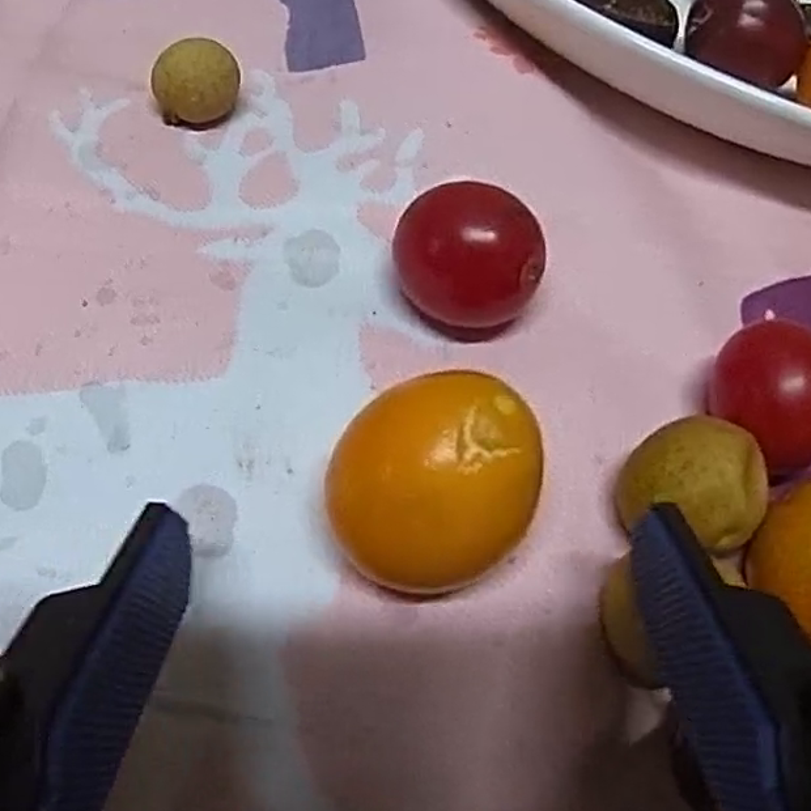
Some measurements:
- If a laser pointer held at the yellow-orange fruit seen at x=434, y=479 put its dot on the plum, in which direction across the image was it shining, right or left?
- right
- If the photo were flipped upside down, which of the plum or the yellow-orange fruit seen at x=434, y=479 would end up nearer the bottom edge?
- the plum
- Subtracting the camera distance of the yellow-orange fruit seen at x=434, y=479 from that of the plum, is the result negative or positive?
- positive
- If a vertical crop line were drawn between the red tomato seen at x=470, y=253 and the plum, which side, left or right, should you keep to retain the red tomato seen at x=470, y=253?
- left
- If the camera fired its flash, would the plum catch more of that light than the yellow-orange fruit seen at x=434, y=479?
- no
